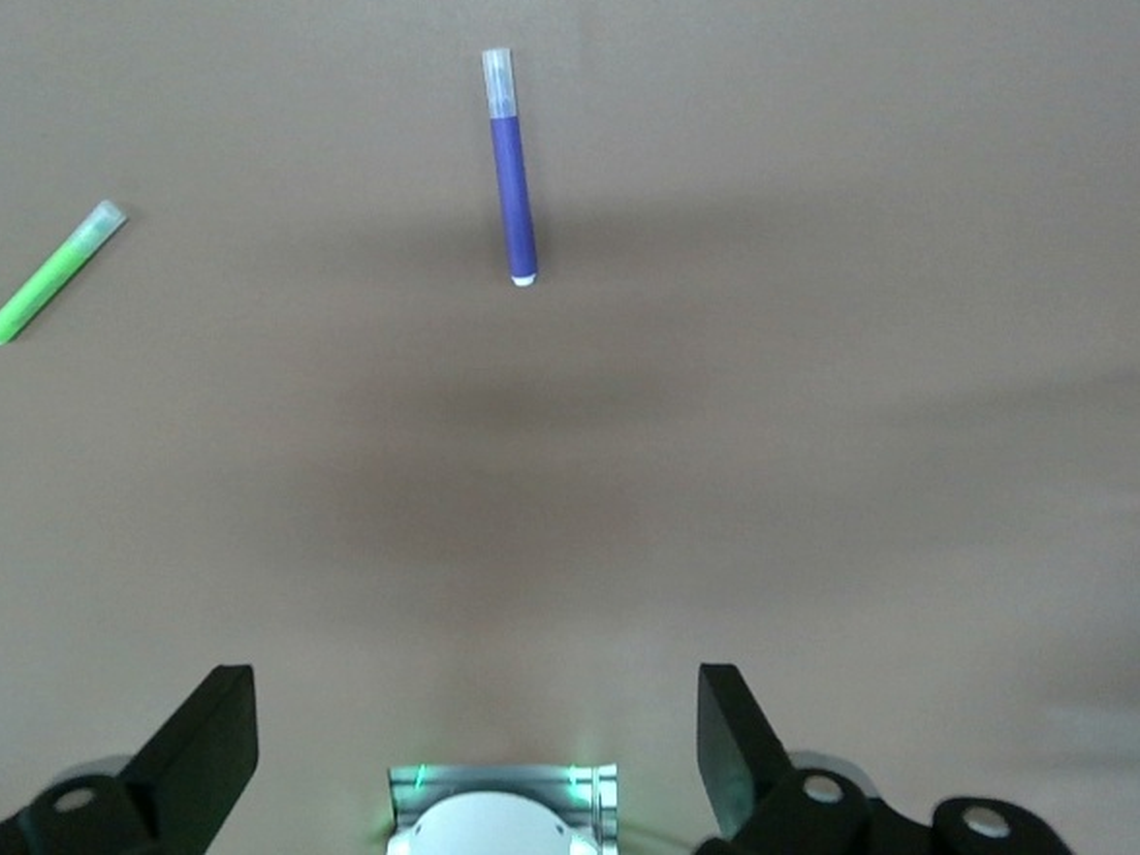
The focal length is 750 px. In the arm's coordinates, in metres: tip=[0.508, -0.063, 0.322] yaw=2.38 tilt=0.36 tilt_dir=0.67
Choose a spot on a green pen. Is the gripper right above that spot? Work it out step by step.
Green pen: at (107, 216)
Spot straight below the gripper: (532, 273)
Error right in the picture ≈ -0.257 m
Error up in the picture ≈ 0.037 m
Picture right, in the arm's axes = (cos(yaw), sin(yaw)) = (cos(2.38), sin(2.38)) = (-0.724, 0.690)
Picture up, in the arm's axes = (-sin(yaw), cos(yaw)) = (-0.690, -0.724)
Move = error right × picture right + error up × picture up = -0.257 × (-0.724, 0.690) + 0.037 × (-0.690, -0.724) = (0.161, -0.204) m
Goal = tip + move = (0.508, -0.063) + (0.161, -0.204) = (0.669, -0.267) m
Distance to move = √(0.161² + (-0.204)²) = 0.260 m
Lined up (within 0.02 m)? 0.260 ≥ 0.02, so no
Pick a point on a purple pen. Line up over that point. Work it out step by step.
Purple pen: at (501, 84)
Spot straight below the gripper: (532, 273)
Error right in the picture ≈ -0.016 m
Error up in the picture ≈ 0.106 m
Picture right, in the arm's axes = (cos(yaw), sin(yaw)) = (cos(2.38), sin(2.38)) = (-0.724, 0.690)
Picture up, in the arm's axes = (-sin(yaw), cos(yaw)) = (-0.690, -0.724)
Move = error right × picture right + error up × picture up = -0.016 × (-0.724, 0.690) + 0.106 × (-0.690, -0.724) = (-0.062, -0.088) m
Goal = tip + move = (0.508, -0.063) + (-0.062, -0.088) = (0.446, -0.151) m
Distance to move = √((-0.062)² + (-0.088)²) = 0.108 m
Already lined up (within 0.02 m)? 0.108 ≥ 0.02, so no
